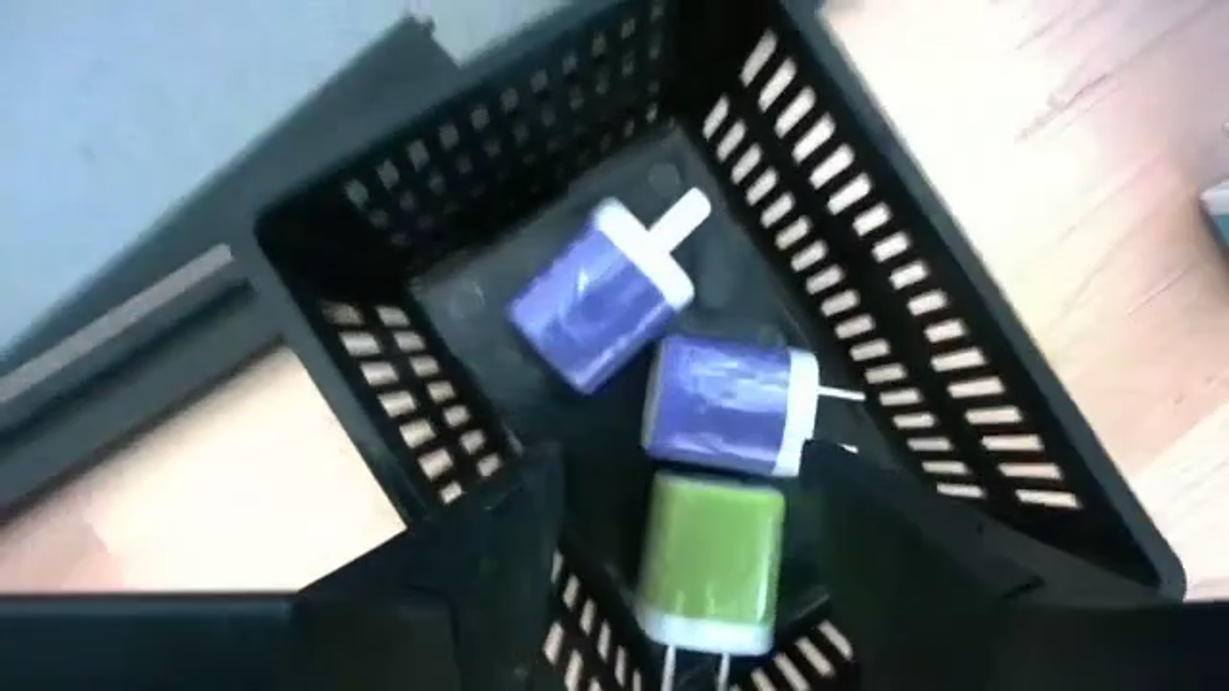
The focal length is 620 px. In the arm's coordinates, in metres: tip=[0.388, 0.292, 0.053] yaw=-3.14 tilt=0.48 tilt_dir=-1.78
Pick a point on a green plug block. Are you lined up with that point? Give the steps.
Green plug block: pixel (711, 557)
Spot straight below the gripper: (659, 457)
Offset right in the picture ≈ 0.009 m
Offset up in the picture ≈ -0.020 m
Picture right, in the arm's axes = (cos(yaw), sin(yaw)) = (cos(-3.14), sin(-3.14)) = (-1.000, -0.002)
Picture up, in the arm's axes = (-sin(yaw), cos(yaw)) = (0.002, -1.000)
Move = offset right · picture right + offset up · picture up = 0.009 · (-1.000, -0.002) + (-0.020) · (0.002, -1.000) = (-0.009, 0.020) m
Target = tip + move = (0.388, 0.292) + (-0.009, 0.020) = (0.379, 0.312) m
Distance to move = √((-0.009)² + 0.020²) = 0.022 m
Lined up (within 0.02 m)? 0.022 ≥ 0.02, so no
